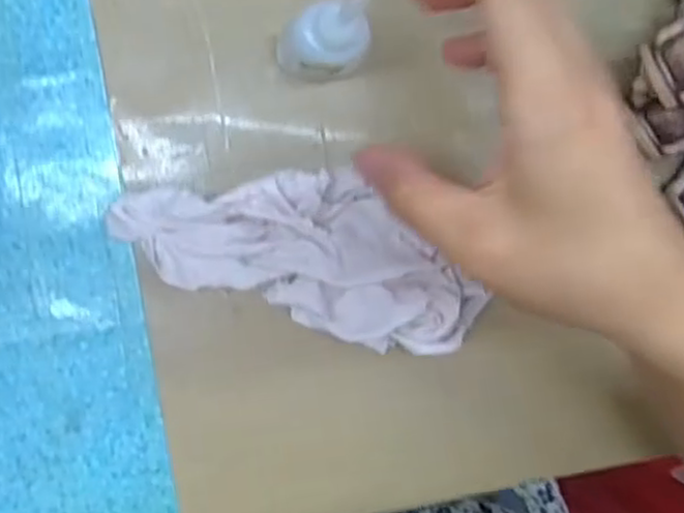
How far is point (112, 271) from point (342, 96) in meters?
0.121

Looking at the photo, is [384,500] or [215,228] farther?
[384,500]

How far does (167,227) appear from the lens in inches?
11.85

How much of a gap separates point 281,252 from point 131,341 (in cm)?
7.4

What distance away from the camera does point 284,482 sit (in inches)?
17.24

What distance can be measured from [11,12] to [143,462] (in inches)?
7.59

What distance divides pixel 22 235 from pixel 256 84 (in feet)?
0.377

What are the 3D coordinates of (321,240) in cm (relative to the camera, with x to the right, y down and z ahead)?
(-0.9, -0.7, 30.7)

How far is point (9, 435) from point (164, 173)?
0.126 meters

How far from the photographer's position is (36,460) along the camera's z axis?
308 mm

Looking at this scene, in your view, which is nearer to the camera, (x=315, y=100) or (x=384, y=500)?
(x=315, y=100)

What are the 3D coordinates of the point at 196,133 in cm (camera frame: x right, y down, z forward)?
(-6.1, -5.1, 31.1)

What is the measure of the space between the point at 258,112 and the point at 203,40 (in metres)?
0.037

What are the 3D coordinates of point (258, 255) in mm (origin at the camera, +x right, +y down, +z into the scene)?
(-35, 0, 310)

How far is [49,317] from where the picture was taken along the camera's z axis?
30.5 cm

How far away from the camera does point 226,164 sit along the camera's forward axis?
1.026 feet

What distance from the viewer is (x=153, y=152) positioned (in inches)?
12.12

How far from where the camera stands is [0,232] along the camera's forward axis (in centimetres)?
29.9

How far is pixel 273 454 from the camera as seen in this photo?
438 millimetres

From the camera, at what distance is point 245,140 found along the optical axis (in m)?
0.313

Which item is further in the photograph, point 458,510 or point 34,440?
point 458,510
